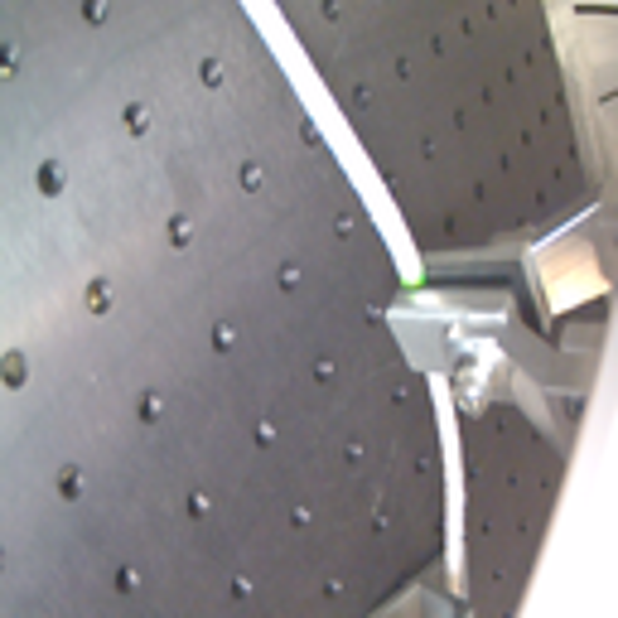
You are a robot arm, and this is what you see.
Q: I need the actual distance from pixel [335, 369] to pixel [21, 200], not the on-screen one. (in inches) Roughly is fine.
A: 4 inches
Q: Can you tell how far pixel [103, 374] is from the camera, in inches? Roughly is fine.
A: 5 inches
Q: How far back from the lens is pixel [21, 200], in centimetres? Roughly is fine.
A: 10 centimetres
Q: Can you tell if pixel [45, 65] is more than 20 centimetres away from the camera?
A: No
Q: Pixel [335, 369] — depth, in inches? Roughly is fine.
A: 6 inches
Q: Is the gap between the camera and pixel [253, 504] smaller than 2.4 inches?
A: No
